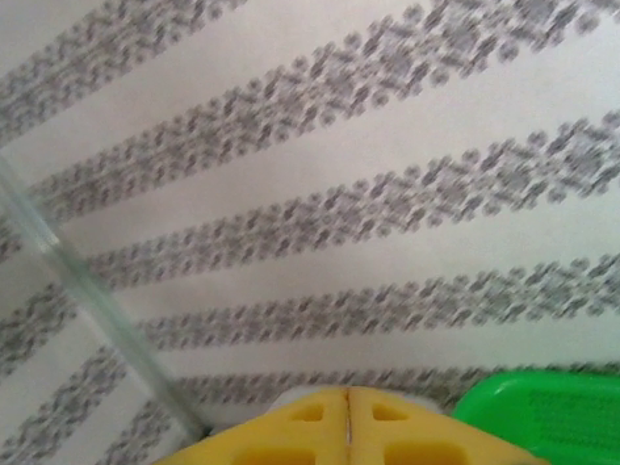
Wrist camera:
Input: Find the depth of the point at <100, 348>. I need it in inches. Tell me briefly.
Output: Measured from the camera, the point at <100, 348> is 34.4in away.
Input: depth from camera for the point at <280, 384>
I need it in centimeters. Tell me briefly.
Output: The z-distance from the camera to the point at <280, 384> is 80.5cm.
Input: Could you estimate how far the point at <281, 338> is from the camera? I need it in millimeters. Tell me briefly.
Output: The distance from the camera to the point at <281, 338> is 738mm.
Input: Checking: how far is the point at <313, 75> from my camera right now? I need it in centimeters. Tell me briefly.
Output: In camera coordinates, the point at <313, 75> has a depth of 48.4cm.
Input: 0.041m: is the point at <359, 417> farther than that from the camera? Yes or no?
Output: yes
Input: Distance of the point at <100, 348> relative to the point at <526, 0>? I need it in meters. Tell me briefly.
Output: The 3D distance between the point at <526, 0> and the point at <100, 348> comes to 0.801m.
